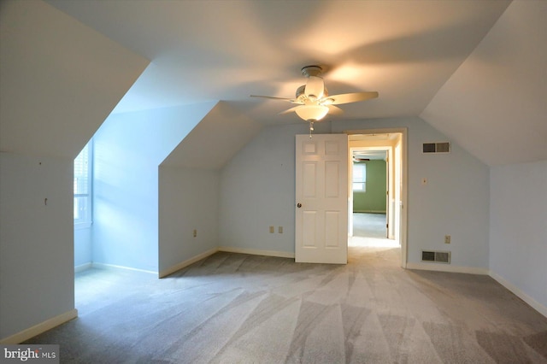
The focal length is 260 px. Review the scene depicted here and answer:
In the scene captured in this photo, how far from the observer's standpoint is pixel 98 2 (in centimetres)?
145

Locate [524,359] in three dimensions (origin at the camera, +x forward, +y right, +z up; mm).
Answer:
(1883, 1813, -1282)

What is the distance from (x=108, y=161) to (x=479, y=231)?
5349mm

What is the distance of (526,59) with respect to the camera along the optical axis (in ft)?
5.52

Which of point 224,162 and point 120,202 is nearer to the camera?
point 120,202

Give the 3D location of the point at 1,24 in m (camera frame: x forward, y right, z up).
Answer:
(1.39, -1.45, 0.84)

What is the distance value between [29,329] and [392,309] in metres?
3.21

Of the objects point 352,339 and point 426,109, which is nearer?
point 352,339

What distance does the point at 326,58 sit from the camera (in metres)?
2.08

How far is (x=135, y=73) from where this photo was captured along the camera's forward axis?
2178 millimetres

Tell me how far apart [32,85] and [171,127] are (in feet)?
5.44

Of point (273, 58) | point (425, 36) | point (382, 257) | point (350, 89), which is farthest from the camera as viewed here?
point (382, 257)

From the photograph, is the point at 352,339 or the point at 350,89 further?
the point at 350,89

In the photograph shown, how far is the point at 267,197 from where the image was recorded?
455 centimetres

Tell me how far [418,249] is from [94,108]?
4.31 metres

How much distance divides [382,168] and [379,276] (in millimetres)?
8543

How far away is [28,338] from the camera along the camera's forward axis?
2.08 metres

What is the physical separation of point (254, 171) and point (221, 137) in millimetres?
948

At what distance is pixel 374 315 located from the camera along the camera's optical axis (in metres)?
2.49

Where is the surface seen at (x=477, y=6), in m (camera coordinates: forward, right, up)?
(1.45, 1.14, 0.98)

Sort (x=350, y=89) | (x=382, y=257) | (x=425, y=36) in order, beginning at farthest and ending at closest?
(x=382, y=257) > (x=350, y=89) > (x=425, y=36)

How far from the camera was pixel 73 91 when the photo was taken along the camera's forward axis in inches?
78.0

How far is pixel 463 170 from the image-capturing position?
368 cm
